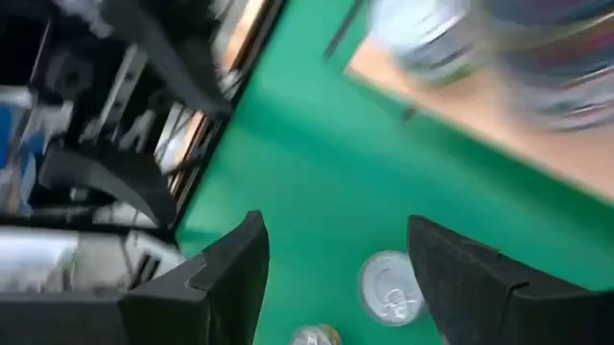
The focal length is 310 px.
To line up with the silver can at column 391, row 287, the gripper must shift right.
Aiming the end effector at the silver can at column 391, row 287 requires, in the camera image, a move down.
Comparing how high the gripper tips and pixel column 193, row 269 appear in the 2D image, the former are higher.
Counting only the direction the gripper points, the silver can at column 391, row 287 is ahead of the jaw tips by 20.9 centimetres.
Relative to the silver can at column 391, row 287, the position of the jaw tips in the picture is higher.
